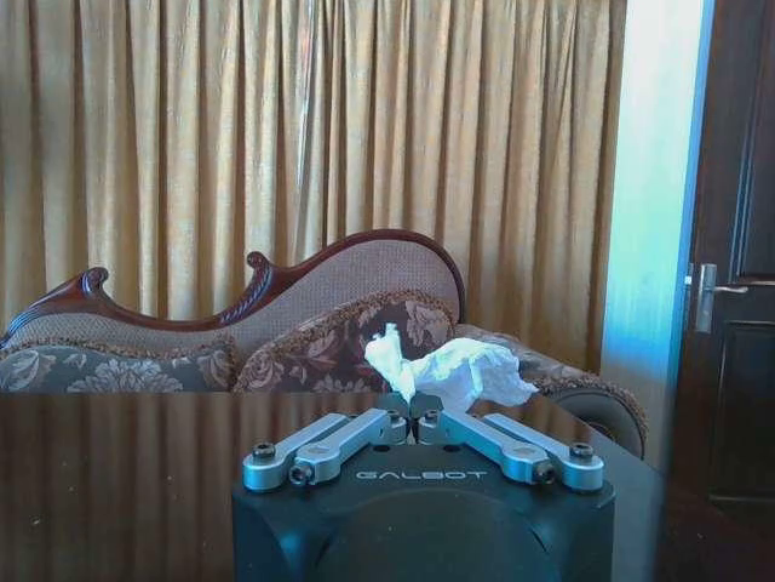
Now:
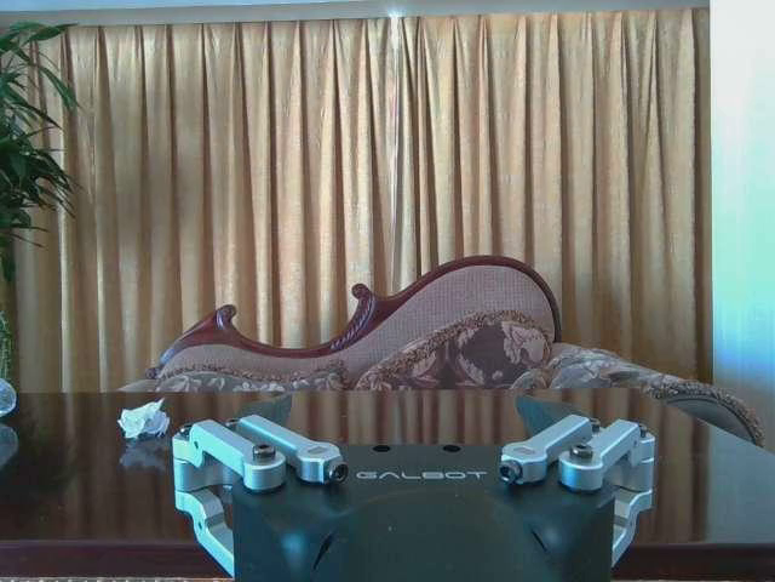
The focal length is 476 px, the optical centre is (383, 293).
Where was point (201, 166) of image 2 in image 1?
[72, 100]
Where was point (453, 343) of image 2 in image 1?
[354, 322]
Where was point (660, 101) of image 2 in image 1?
[574, 86]
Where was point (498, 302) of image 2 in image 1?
[404, 280]
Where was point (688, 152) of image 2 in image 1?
[595, 140]
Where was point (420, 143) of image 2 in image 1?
[333, 102]
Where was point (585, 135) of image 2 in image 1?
[502, 112]
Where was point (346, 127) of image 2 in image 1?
[251, 74]
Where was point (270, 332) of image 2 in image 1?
[154, 301]
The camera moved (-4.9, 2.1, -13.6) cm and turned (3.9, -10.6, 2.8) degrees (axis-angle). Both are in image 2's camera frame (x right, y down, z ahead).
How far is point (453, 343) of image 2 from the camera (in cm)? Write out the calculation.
Same point in image 1: (354, 322)
Lens distortion: small
Without the rotation = (354, 322) rotated by (-3.9, 10.6, -2.8) degrees = (445, 354)
Parallax in y = 354 − 343 = 11 px
Pixels from centre = 354 − 293 = 61 px
Depth = (focal length × move down − pixels from centre × move ahead) ÷ parallax = (476 × 2.1 − 61 × (-13.6)) ÷ 11 = (999.6 − (-829.6)) ÷ 11 = 1829.2 ÷ 11 = 166.3 cm
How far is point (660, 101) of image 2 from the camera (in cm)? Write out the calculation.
Same point in image 1: (574, 86)
Lens distortion: small
Without the rotation = (574, 86) rotated by (-3.9, 10.6, -2.8) degrees = (667, 94)
Parallax in x = 667 − 660 = 7 px, too small to triangulate
Depth ≈ 247.0 cm
